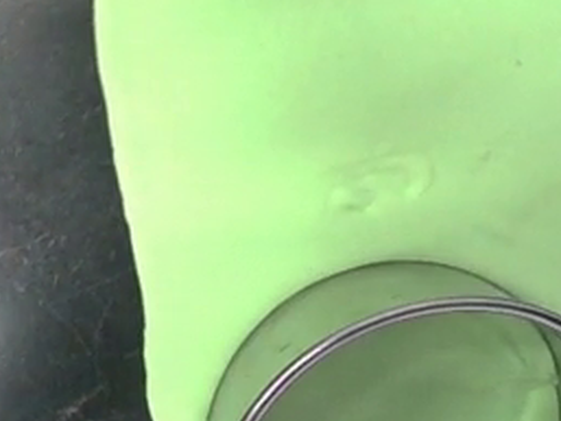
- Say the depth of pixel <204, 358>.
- 15.7 centimetres.
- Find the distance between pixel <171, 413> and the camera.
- 15.8 centimetres.
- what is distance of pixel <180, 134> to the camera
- 15.0 centimetres.
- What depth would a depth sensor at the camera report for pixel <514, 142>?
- 15.6 centimetres.
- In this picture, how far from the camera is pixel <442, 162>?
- 15.5 centimetres.
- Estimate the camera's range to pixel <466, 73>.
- 15.3 centimetres.
